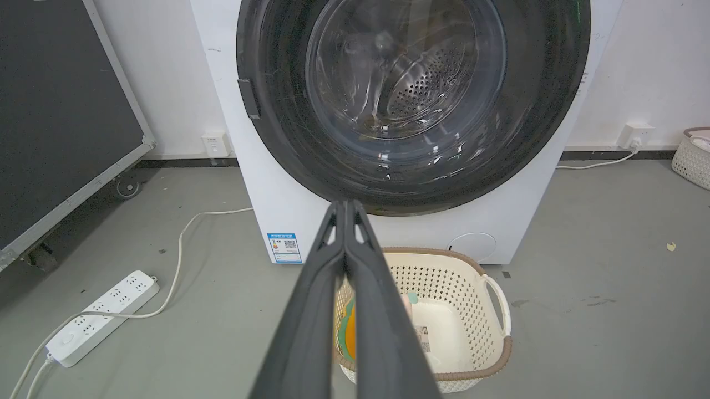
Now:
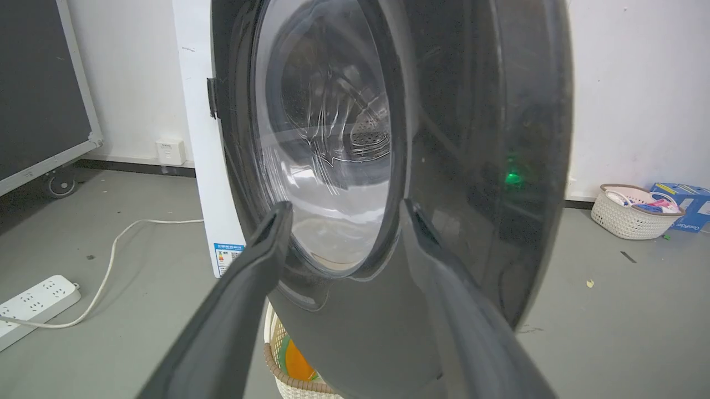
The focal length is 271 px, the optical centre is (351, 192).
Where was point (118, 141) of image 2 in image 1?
[168, 140]
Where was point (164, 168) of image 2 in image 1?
[213, 161]
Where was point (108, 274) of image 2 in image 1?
[180, 266]
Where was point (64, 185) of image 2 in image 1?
[130, 187]
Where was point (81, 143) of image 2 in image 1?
[137, 147]
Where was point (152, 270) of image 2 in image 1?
[216, 259]
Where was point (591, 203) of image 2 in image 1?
[672, 151]
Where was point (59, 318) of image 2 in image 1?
[144, 308]
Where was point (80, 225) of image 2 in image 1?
[149, 222]
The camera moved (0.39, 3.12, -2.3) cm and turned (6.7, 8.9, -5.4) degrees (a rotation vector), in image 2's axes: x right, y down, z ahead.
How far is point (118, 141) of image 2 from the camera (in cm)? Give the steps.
Same point in image 1: (168, 140)
Lens distortion: small
Corrected for the turn = (168, 140) rotated by (-6.7, -8.9, 5.4) degrees = (109, 147)
Parallax in x = 109 - 118 = -9 px, too small to triangulate
Depth: about 106.3 cm
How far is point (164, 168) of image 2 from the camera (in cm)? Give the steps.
Same point in image 1: (213, 161)
Lens distortion: small
Corrected for the turn = (213, 161) rotated by (-6.7, -8.9, 5.4) degrees = (159, 175)
Parallax in y = 175 - 168 = 7 px, too small to triangulate
Depth: about 112.5 cm
